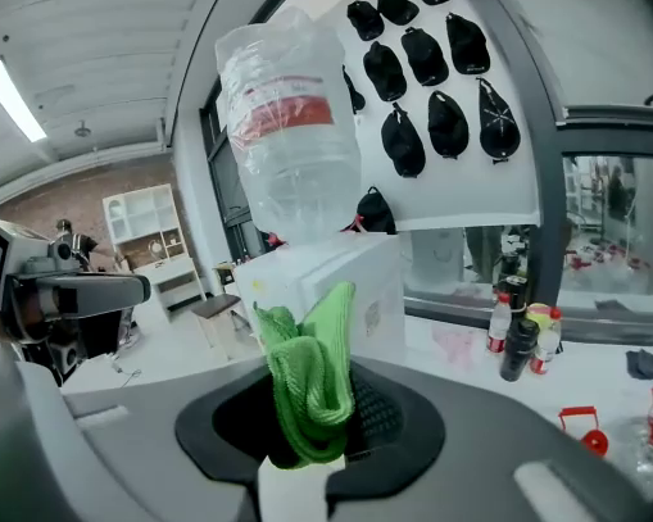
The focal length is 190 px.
### How much depth separates point (x=240, y=130) from point (x=443, y=112)?
Options: 216 mm | 122 mm
216 mm

### How much depth separates point (x=266, y=290) from point (x=208, y=325)?
Options: 2077 mm | 494 mm | 241 mm | 1013 mm
1013 mm

### How much depth separates point (x=308, y=182) from point (x=339, y=230)?
Options: 104 mm | 169 mm
104 mm

